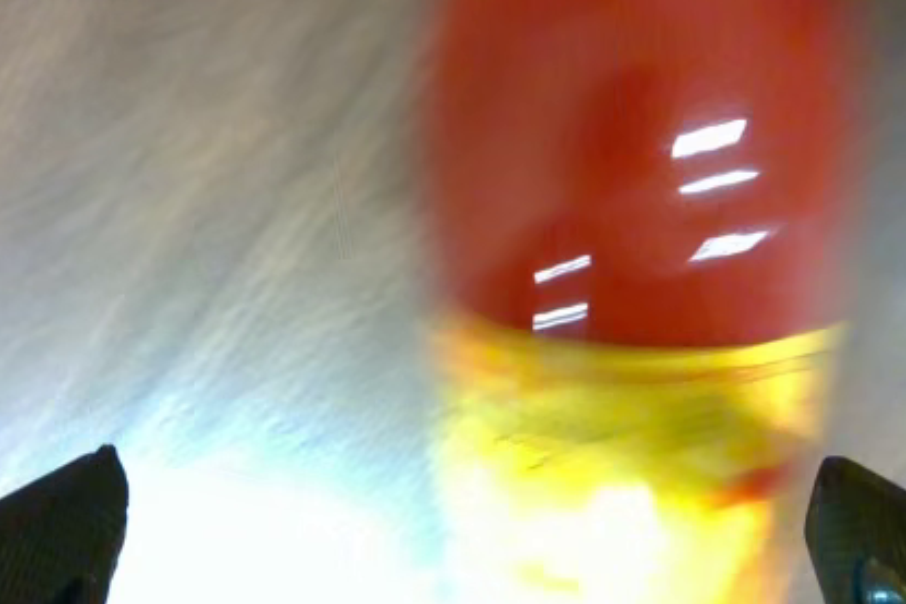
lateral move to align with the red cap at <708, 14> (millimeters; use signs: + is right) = +40
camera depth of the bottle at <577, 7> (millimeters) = 122
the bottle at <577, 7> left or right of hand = right
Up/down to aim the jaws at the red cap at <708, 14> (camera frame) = up
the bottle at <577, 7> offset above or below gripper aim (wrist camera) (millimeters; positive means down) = -56
